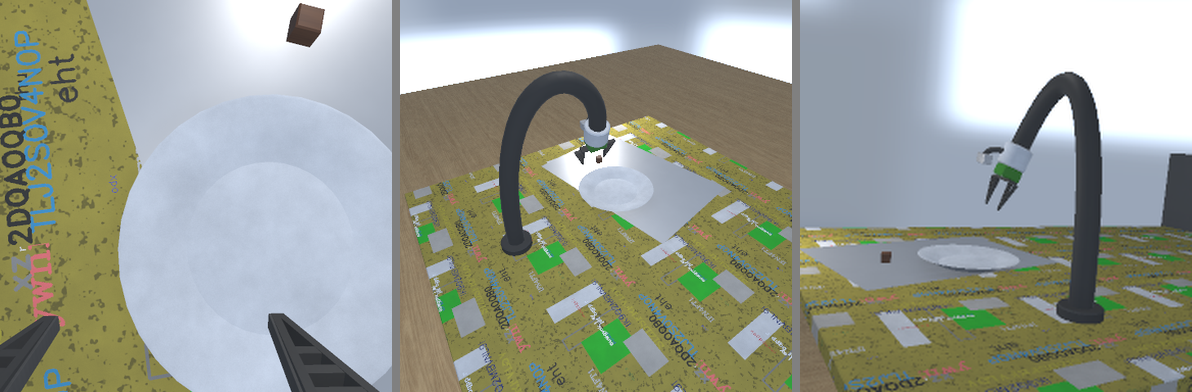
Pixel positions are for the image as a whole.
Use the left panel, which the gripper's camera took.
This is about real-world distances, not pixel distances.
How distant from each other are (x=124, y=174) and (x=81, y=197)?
0.043m

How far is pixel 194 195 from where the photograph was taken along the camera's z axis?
0.259 metres

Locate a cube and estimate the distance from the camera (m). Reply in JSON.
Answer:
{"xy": [305, 24], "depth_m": 0.265}

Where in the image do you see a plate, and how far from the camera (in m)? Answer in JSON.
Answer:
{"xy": [272, 243], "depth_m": 0.263}

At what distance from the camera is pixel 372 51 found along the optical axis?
0.295 m

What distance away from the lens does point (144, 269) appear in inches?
9.40

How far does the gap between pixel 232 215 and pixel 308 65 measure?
16.5cm

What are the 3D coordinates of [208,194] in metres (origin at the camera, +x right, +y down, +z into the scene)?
(0.011, -0.002, 0.263)

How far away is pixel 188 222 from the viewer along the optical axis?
0.258 meters

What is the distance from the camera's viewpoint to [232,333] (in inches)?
9.87

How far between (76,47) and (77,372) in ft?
0.934

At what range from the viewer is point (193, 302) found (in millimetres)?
249

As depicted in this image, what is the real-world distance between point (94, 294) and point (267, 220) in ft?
0.538

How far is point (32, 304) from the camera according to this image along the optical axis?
0.802 ft

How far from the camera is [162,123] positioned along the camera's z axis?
269 millimetres

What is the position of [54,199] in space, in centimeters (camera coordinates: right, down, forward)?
(-12.3, 0.3, 25.5)
